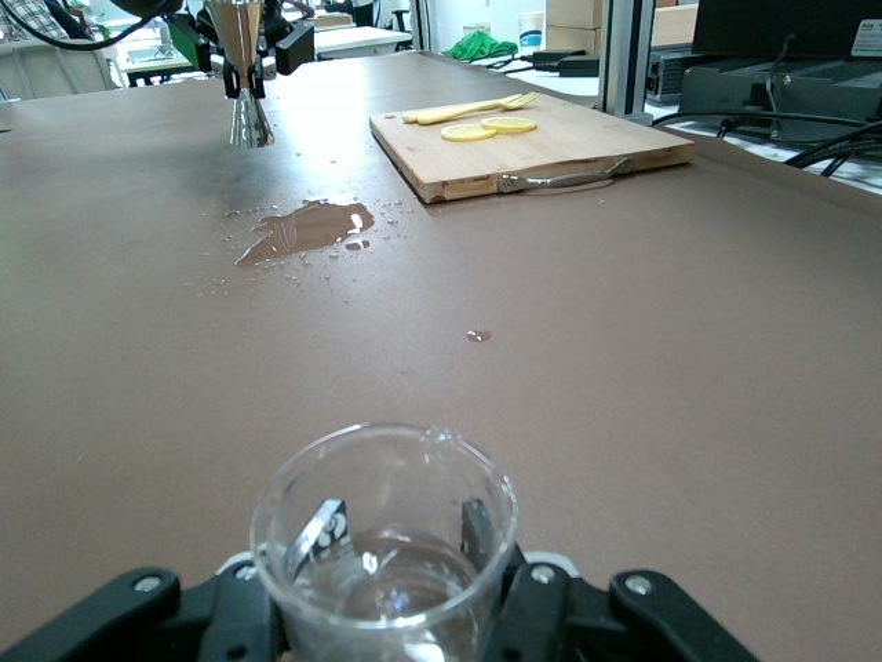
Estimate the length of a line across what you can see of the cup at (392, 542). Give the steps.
True size ≈ 5.8 cm
Edge pixels: (250, 542), (513, 542)
Size in pixels = 513 - 250 = 263 px
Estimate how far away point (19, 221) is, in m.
0.487
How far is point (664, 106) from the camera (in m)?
0.698
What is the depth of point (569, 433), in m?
0.196
